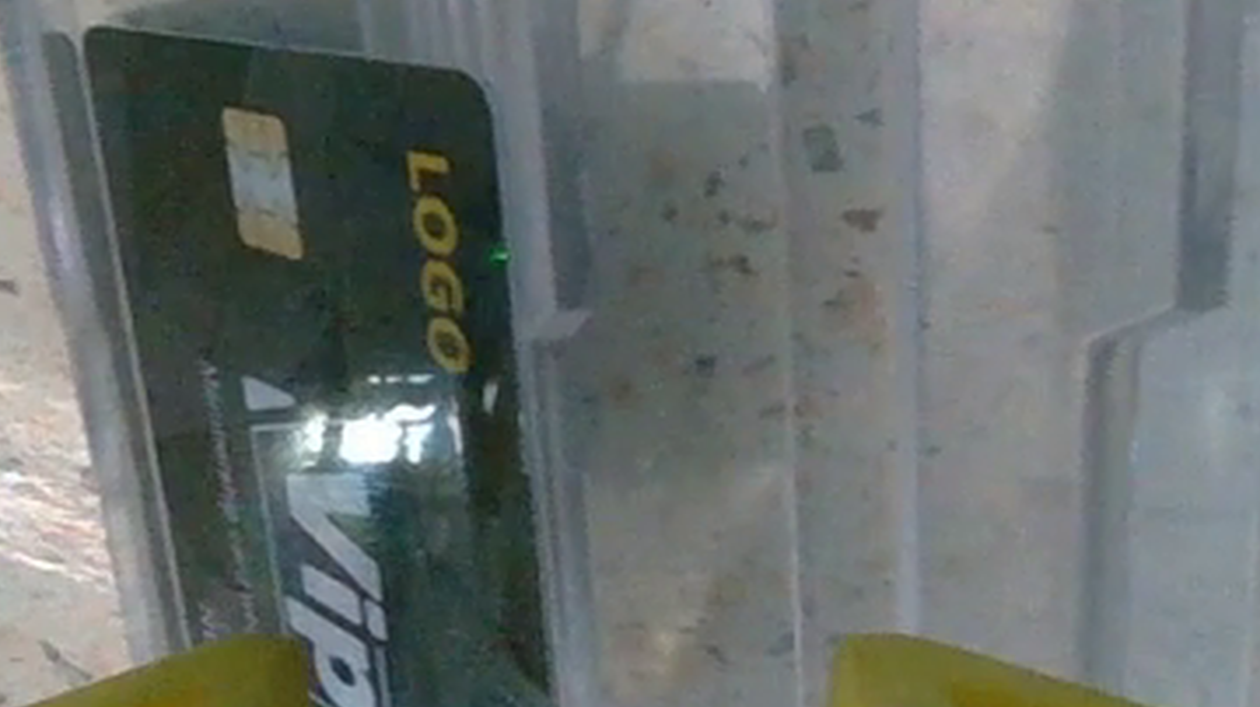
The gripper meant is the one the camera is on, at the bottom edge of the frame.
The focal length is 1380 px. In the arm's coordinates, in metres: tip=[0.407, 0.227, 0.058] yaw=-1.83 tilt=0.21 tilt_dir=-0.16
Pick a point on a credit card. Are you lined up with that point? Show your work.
Credit card: pixel (337, 390)
Going straight down, the gripper lands at: (565, 643)
Error right in the picture ≈ -0.017 m
Error up in the picture ≈ 0.017 m
Picture right, in the arm's axes = (cos(yaw), sin(yaw)) = (cos(-1.83), sin(-1.83)) = (-0.256, -0.967)
Picture up, in the arm's axes = (-sin(yaw), cos(yaw)) = (0.967, -0.256)
Move = error right * picture right + error up * picture up = -0.017 * (-0.256, -0.967) + 0.017 * (0.967, -0.256) = (0.021, 0.012) m
Goal = tip + move = (0.407, 0.227) + (0.021, 0.012) = (0.428, 0.239) m
Distance to move = sqrt(0.021^2 + 0.012^2) = 0.024 m
Lined up (within 0.02 m)? 0.024 >= 0.02, so no
